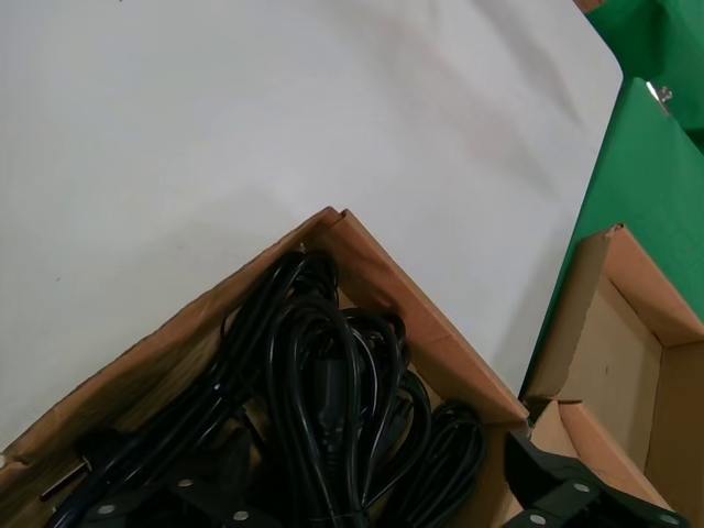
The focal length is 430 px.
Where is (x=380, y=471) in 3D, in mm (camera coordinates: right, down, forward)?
(15, 117, 245)

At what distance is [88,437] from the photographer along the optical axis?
18.0cm

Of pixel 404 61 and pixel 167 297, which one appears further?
pixel 404 61

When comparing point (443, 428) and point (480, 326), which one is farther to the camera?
point (480, 326)

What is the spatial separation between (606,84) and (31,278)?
2.730 feet

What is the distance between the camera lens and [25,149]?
217mm

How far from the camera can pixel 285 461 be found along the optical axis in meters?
0.19

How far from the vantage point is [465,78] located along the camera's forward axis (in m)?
0.47

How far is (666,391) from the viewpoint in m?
0.47

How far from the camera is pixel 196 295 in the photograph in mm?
241

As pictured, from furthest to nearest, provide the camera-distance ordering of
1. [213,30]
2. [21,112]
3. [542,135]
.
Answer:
1. [542,135]
2. [213,30]
3. [21,112]

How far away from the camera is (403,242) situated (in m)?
0.34

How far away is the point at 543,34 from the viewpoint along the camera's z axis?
63.6cm

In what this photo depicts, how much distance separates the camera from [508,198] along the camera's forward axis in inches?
17.37

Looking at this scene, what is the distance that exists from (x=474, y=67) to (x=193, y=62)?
333mm

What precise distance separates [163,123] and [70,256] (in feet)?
0.33

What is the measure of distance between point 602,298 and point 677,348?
4.78 inches

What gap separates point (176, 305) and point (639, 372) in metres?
0.49

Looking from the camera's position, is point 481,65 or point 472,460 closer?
point 472,460

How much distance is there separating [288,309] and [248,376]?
39 millimetres

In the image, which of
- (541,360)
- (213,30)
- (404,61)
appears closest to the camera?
(213,30)

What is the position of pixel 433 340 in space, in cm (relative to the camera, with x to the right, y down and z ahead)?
(5.0, 4.6, 27.3)

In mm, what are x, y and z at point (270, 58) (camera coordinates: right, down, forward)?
(-65, -160, 328)
